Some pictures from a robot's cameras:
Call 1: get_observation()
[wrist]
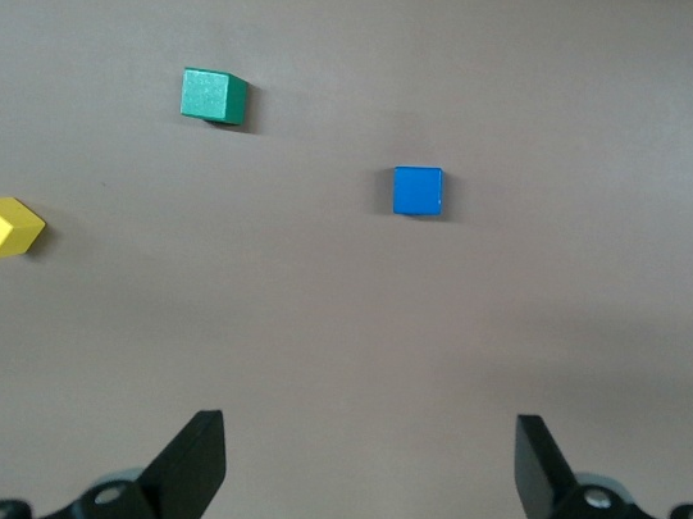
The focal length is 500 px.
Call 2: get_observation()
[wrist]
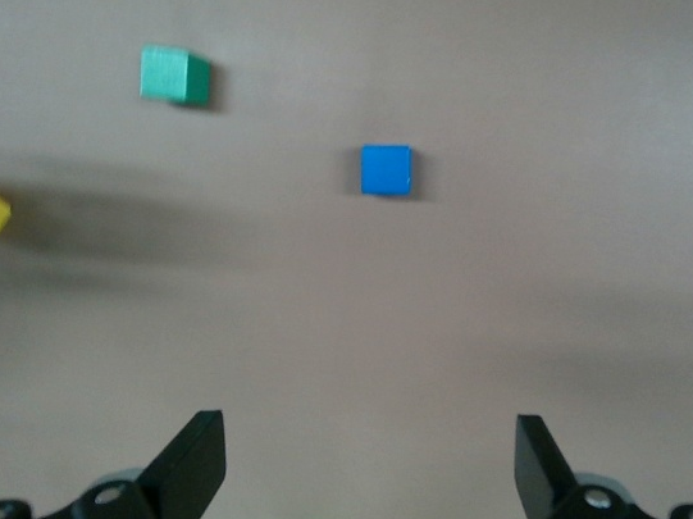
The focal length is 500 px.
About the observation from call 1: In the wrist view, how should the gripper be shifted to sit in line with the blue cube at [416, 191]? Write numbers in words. two centimetres to the right; seven centimetres up
